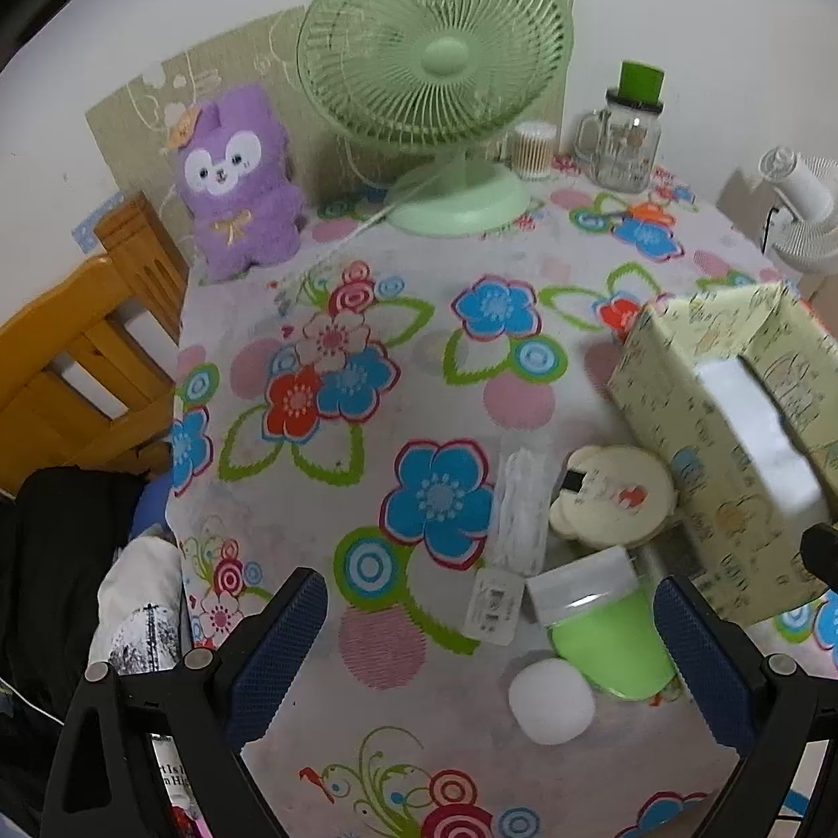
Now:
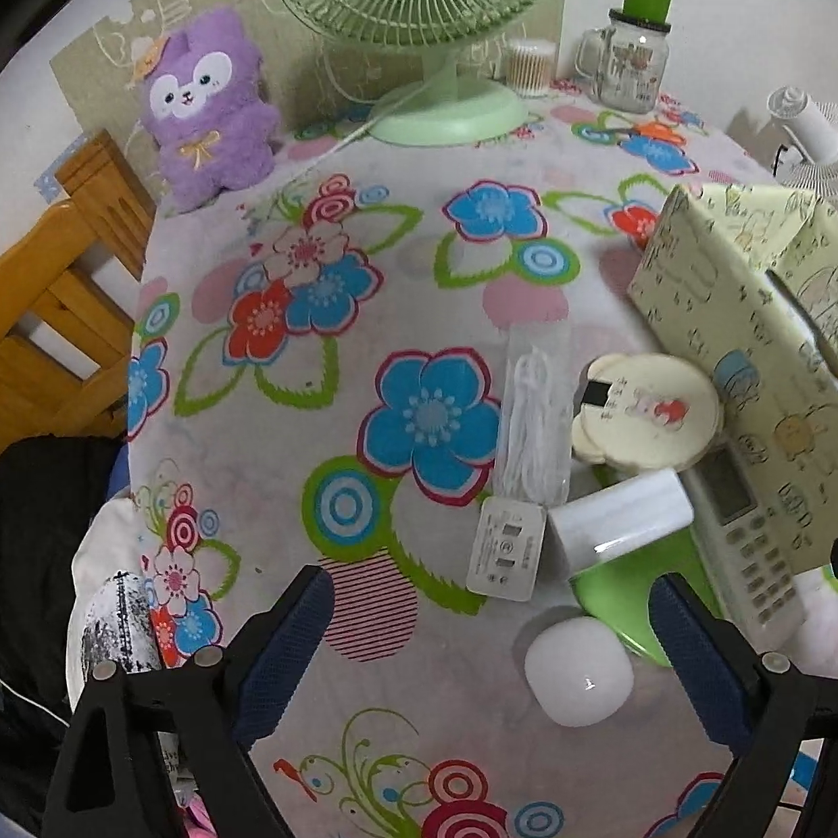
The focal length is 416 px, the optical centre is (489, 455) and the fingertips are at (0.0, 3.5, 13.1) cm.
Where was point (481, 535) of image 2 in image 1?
[475, 595]
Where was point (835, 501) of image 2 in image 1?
[763, 571]
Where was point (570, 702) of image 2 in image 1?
[545, 725]
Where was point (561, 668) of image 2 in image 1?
[538, 698]
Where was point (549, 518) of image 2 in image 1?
[526, 585]
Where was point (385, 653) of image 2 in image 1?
[398, 683]
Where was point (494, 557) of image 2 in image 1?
[484, 612]
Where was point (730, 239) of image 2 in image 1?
[689, 349]
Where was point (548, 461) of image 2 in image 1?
[528, 541]
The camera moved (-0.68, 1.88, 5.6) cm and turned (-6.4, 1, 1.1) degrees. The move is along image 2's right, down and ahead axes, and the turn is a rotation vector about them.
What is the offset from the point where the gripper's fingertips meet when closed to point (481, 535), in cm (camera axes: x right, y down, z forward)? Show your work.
In image 1: (475, 595)
Lens distortion: small
Corrected for the turn = (475, 595) rotated by (6.4, -1, -1.1) degrees = (470, 545)
Shift in x = 470 - 481 = -11 px
Pixels from centre = 470 - 489 = -19 px
Depth = (focal length * move right - pixels from centre * move ahead) / shift = (416 * (-0.68) - (-19) * 5.6) / (-11) = (-282.88 - (-106.4)) / (-11) = -176.48 / (-11) = 16.0 cm
Right of the camera = (x - centre x) * depth / focal length = (481 - 489) * 16.0 / 416 = -0.3 cm
Down from the camera = (y - centre y) * depth / focal length = (535 - 455) * 16.0 / 416 = 3.1 cm
From the fingertips = (right, down, depth) - fingertips = (-0.3, 3.1, 16.0) - (0.0, 3.5, 13.1) = (-0.3, -0.4, 2.9) cm
Is that point where the fingertips would close? no
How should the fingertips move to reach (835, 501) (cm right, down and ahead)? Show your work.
In image 1: (763, 571)
Lens distortion: too large to triangulate
Depth: about 13.6 cm
Right of the camera: about 15.4 cm
Down from the camera: about 2.1 cm
From the fingertips = (right, down, depth) - fingertips = (15.4, 2.1, 13.6) - (0.0, 3.5, 13.1) = (15.4, -1.4, 0.5) cm
Is that point where the fingertips would close? no
